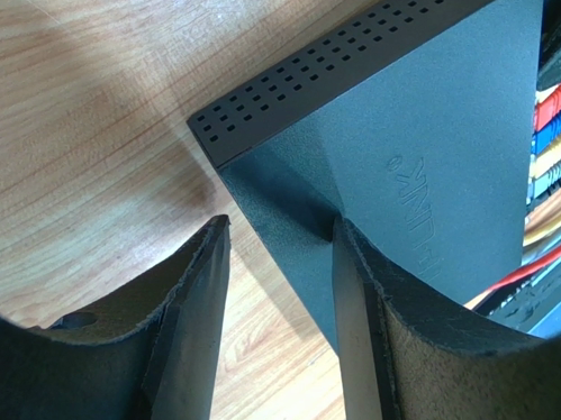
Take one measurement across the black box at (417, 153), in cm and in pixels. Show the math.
Physical size: about 9.7 cm
Edge pixels: (266, 246), (535, 82)
Apparent size = sqrt((535 - 266)^2 + (246 - 82)^2) = 315 px
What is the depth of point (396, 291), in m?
0.088
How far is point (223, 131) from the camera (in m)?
0.125
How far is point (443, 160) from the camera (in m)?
0.154
